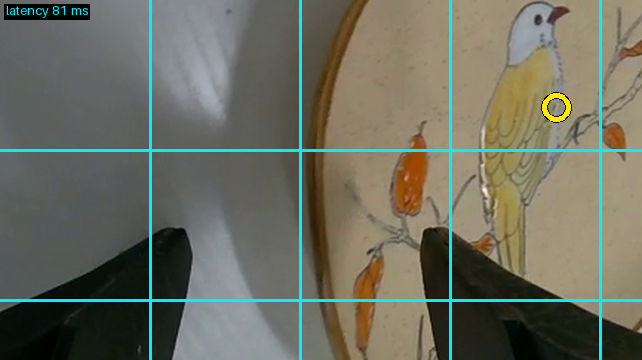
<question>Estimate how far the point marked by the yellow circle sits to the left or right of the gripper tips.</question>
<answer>Right: 8.6 centimetres</answer>
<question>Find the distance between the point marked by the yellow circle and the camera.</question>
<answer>Approximately 19.8 centimetres</answer>
